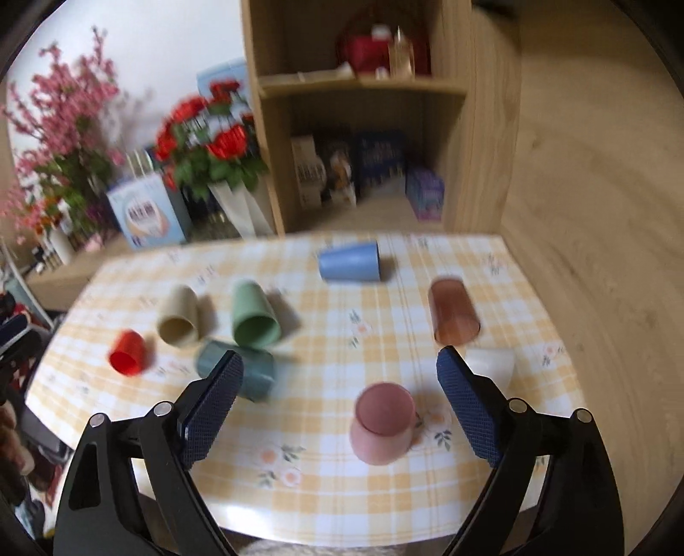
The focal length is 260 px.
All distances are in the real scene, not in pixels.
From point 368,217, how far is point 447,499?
66.9 cm

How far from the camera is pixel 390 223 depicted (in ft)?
2.258

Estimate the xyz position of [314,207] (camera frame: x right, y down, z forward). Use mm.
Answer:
(-71, -236, 786)

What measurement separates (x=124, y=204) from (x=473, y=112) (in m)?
1.000

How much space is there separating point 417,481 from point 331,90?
3.037 ft

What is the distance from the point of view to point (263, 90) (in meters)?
0.387

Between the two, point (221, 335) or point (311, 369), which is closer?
point (311, 369)

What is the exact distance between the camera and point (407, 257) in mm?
533

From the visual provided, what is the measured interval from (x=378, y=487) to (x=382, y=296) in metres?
0.308

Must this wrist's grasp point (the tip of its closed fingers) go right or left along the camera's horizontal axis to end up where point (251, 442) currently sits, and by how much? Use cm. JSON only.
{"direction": "left", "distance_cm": 10.9}

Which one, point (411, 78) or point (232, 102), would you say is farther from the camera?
point (232, 102)

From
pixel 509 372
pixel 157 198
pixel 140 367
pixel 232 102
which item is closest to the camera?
pixel 509 372

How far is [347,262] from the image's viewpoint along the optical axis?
1.472ft

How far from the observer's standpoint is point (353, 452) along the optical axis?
10.38 inches

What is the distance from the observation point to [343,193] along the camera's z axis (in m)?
0.755

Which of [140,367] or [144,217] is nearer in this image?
[140,367]

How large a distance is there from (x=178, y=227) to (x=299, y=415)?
687mm

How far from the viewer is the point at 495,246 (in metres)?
0.539

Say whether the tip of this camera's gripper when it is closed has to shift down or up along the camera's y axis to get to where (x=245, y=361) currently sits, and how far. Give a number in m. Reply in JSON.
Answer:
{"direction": "down", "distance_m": 0.056}

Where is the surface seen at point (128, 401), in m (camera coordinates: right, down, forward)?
(-0.349, 0.196, 0.305)

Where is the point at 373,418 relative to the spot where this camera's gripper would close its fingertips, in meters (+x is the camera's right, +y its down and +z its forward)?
(0.029, 0.076, 0.071)

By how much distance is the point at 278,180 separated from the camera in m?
0.553

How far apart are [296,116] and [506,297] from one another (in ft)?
2.505

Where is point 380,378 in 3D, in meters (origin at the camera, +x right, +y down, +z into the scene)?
(0.058, 0.127, 0.338)

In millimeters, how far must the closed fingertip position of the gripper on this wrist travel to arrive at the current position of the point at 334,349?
256

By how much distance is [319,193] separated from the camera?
75.6 centimetres

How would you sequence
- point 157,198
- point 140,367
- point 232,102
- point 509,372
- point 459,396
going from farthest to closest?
1. point 157,198
2. point 232,102
3. point 140,367
4. point 509,372
5. point 459,396
